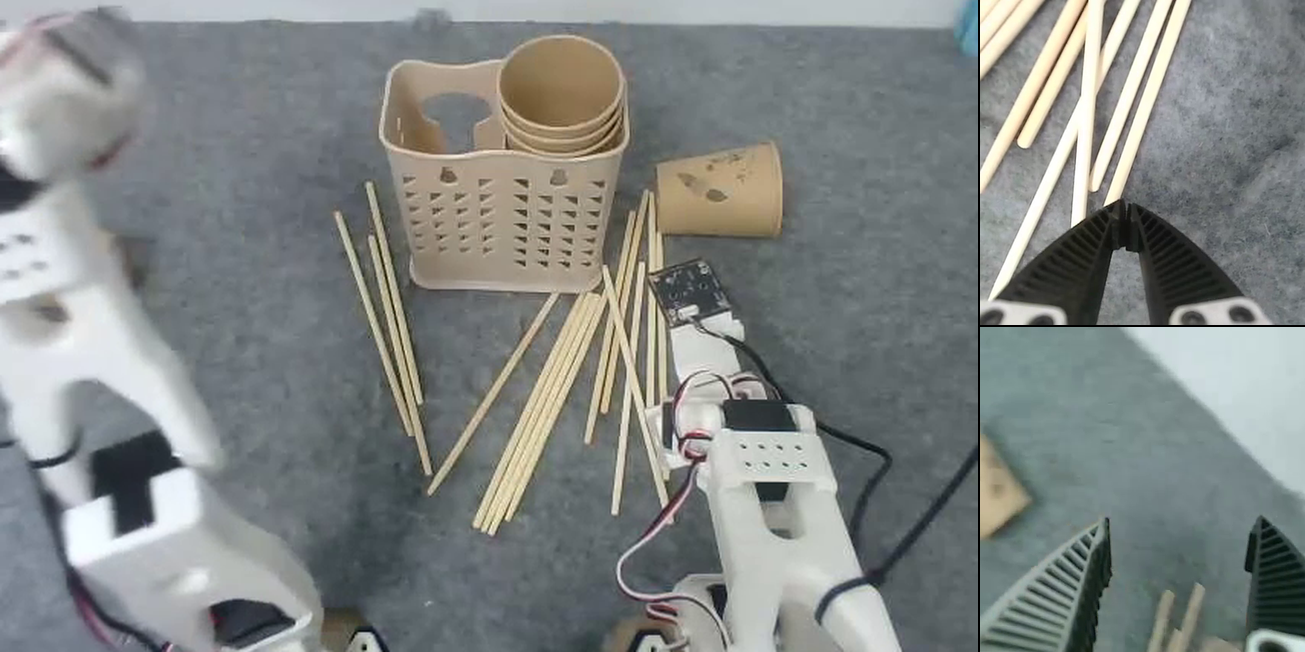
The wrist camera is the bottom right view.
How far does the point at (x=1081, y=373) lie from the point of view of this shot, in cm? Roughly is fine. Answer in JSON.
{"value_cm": 43}
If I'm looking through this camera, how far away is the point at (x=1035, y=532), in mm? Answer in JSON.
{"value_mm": 342}
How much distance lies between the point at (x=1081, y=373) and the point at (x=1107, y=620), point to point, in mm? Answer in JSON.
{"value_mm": 264}
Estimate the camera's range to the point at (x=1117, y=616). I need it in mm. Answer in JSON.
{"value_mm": 344}
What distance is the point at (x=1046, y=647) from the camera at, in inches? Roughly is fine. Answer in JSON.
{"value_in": 3}
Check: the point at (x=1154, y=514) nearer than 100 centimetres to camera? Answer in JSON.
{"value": true}
